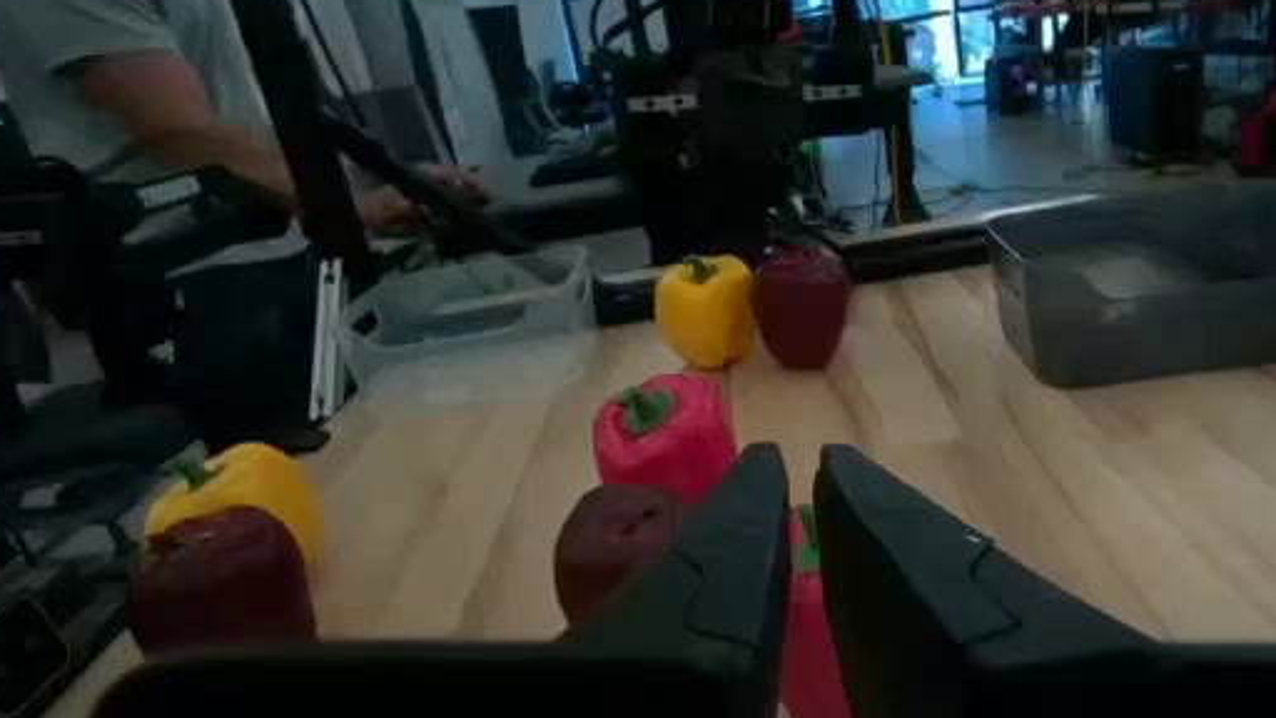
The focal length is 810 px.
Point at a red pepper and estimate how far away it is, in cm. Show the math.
Position in the image: (664, 432)
Endpoints: (594, 438), (733, 438)
Size in pixels = 733 - 594 = 139 px
Physical size: about 6.8 cm
Depth = focal length * physical size / size in pixels = 810 * 6.8 / 139 = 39.6 cm
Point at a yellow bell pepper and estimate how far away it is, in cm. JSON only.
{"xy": [250, 474], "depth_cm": 40.6}
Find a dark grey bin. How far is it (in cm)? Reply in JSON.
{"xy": [1152, 295], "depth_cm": 47.0}
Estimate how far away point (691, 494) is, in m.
0.383
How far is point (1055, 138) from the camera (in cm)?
455.7
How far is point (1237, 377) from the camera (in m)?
0.478
